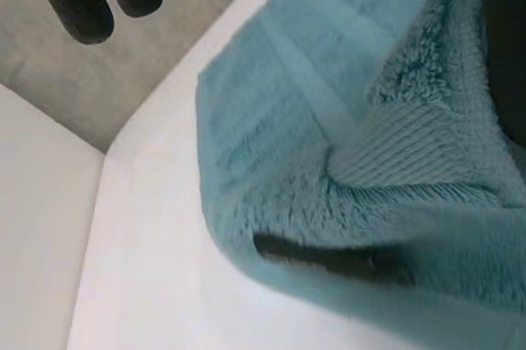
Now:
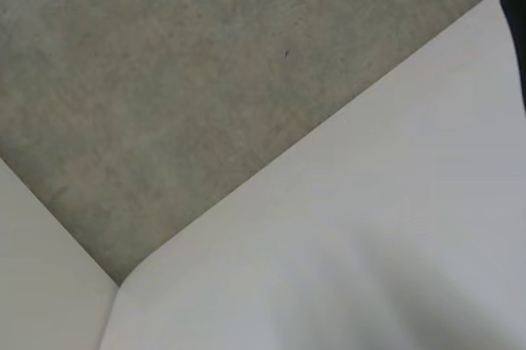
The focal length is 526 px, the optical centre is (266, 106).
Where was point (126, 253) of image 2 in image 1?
[105, 120]
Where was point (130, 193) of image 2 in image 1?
[93, 57]
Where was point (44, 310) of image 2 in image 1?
[25, 182]
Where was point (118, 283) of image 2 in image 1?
[104, 152]
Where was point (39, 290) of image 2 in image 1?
[15, 164]
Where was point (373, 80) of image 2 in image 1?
out of view
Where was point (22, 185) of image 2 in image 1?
out of view
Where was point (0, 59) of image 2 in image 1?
out of view
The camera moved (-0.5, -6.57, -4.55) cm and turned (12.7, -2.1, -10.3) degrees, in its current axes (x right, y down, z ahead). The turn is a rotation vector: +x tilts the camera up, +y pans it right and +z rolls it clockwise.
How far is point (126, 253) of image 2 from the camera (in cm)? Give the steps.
Match in image 1: (105, 120)
Lens distortion: small
Corrected for the turn = (105, 120) rotated by (-12.7, 2.1, 10.3) degrees = (112, 210)
Shift in y = 210 − 253 = -43 px
Pixels from centre = 210 − 106 = 104 px
Depth = (focal length × move down − pixels from centre × move ahead) / shift = (526 × (-6.57) − 104 × (-4.55)) / (-43) = (-3455.82 − (-473.2)) / (-43) = -2982.62 / (-43) = 69.4 cm
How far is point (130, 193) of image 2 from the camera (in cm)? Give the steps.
Match in image 1: (93, 57)
Lens distortion: small
Corrected for the turn = (93, 57) rotated by (-12.7, 2.1, 10.3) degrees = (115, 145)
Shift in y = 145 − 193 = -48 px
Pixels from centre = 145 − 106 = 39 px
Depth = (focal length × move down − pixels from centre × move ahead) / shift = (526 × (-6.57) − 39 × (-4.55)) / (-48) = (-3455.82 − (-177.45)) / (-48) = -3278.37 / (-48) = 68.3 cm
